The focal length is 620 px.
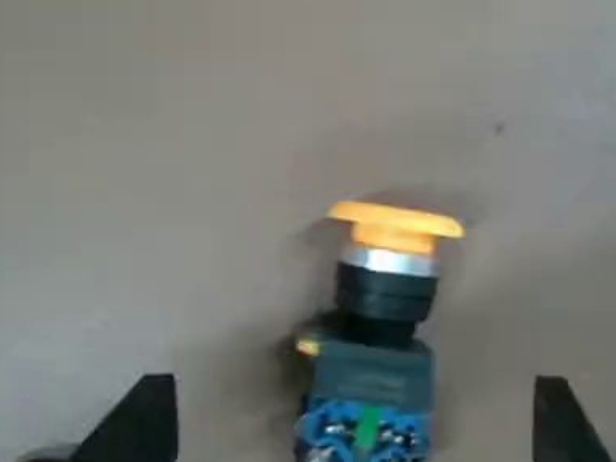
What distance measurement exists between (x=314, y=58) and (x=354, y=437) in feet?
0.37

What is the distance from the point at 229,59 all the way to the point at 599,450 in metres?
0.15

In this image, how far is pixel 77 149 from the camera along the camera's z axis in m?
0.20

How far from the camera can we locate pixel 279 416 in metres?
0.19

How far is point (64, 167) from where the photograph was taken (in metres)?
0.20

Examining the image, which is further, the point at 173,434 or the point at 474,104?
the point at 474,104

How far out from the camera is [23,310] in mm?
197

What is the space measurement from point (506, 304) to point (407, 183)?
0.05 m

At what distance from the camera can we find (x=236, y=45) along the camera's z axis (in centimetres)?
19.8

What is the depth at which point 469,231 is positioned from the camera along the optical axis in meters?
0.19

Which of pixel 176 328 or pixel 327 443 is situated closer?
pixel 327 443

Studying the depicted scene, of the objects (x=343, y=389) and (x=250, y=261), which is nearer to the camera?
(x=343, y=389)

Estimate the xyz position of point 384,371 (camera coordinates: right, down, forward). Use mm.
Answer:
(21, 37, 165)

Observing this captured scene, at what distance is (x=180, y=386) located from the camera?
0.637ft

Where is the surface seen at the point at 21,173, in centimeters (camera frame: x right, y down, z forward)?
(-8.6, -1.8, 19.9)

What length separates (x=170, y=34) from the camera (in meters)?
0.20

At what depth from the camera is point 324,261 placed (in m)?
0.19

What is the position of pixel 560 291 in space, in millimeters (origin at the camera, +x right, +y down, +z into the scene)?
(80, 19, 190)

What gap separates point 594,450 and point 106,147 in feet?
0.52

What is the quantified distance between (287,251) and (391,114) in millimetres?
54
